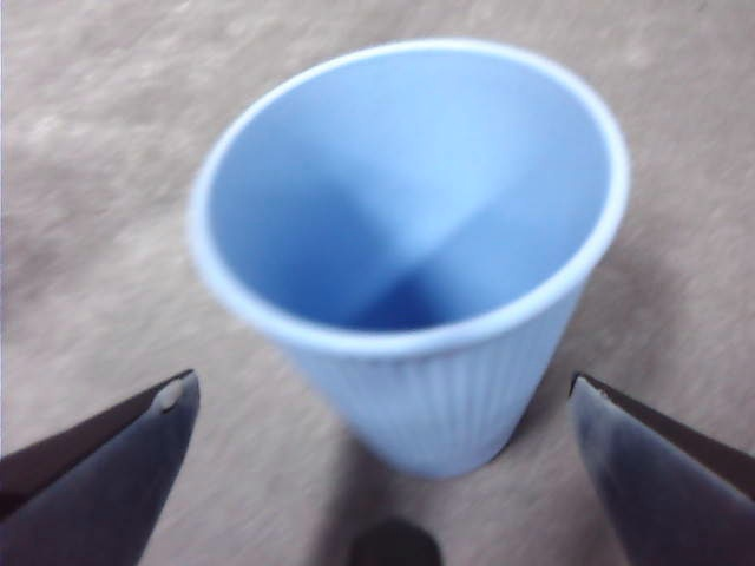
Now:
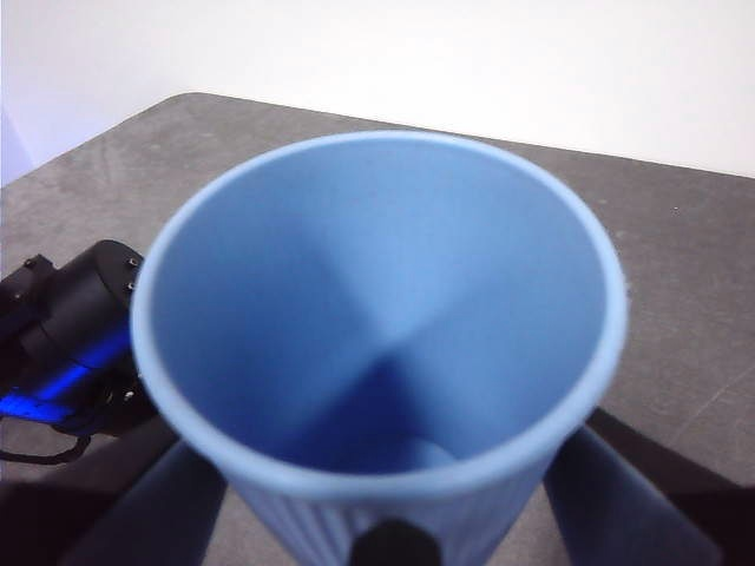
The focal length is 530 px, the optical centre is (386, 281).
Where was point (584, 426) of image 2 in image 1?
on the gripper
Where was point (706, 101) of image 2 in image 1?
out of view
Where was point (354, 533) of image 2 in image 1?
on the gripper
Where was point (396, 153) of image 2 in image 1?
moved
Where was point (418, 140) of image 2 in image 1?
moved
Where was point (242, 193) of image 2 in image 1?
moved
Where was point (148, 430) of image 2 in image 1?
on the gripper
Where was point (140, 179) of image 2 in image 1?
out of view
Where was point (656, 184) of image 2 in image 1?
out of view
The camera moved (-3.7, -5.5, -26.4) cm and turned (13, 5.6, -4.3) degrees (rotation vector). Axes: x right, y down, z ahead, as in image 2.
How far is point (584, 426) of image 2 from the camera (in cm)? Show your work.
In image 1: it moves with the camera, so can't triangulate
Depth by eye: about 10.3 cm
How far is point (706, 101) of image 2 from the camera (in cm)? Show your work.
In image 1: out of view, so can't triangulate
Depth by eye: about 68.4 cm
